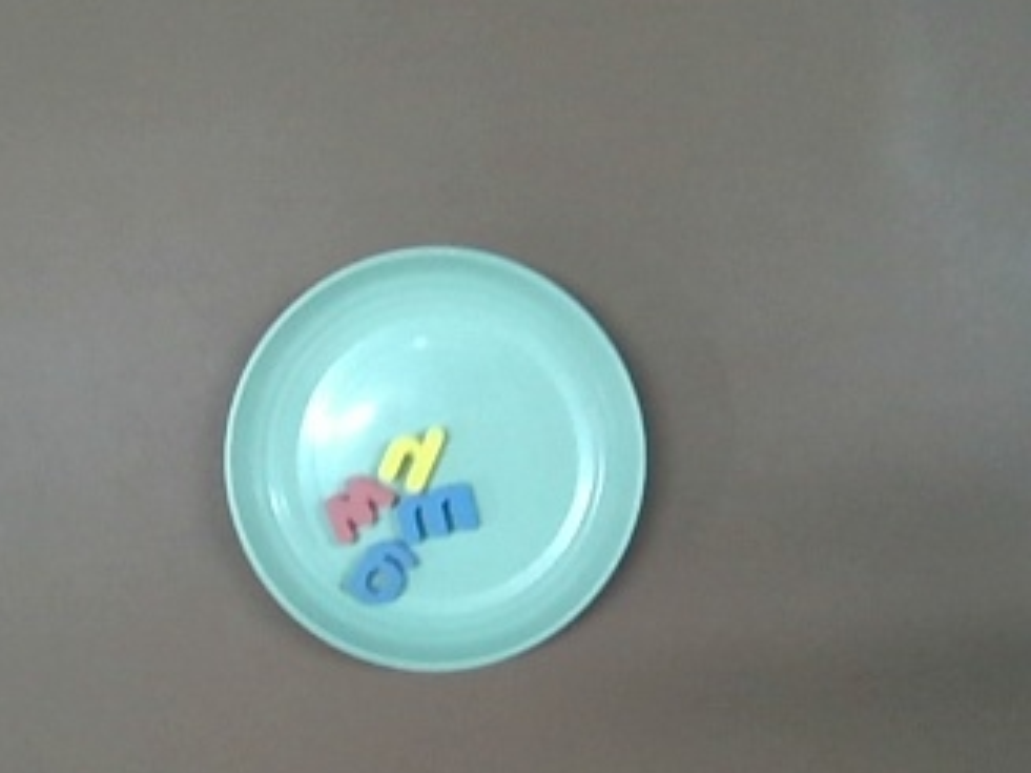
**Question:** Tell me how wide the plate located at [436, 427] is. Measure in cm. Number only.
**Answer:** 20.2

